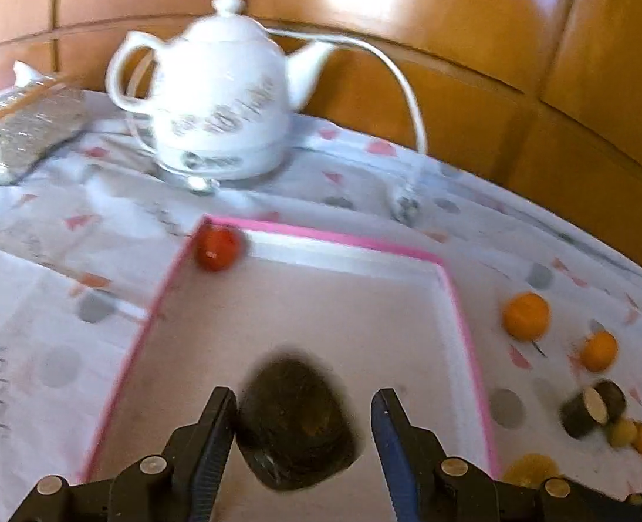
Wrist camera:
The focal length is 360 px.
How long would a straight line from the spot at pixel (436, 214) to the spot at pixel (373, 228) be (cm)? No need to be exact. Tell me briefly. Best guess: 12 cm.
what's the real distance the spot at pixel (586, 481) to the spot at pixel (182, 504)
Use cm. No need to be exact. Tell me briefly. It's about 27 cm.
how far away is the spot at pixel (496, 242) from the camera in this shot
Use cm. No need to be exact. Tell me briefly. Close to 37 cm.
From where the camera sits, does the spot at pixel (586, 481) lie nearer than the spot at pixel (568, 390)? Yes.
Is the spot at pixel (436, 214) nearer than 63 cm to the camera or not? Yes.
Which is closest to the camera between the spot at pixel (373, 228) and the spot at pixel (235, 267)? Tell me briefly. The spot at pixel (235, 267) is nearer.
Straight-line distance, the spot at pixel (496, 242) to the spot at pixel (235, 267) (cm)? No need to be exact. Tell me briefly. roughly 28 cm
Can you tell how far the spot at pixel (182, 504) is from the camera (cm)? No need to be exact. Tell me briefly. Roughly 6 cm from the viewpoint.
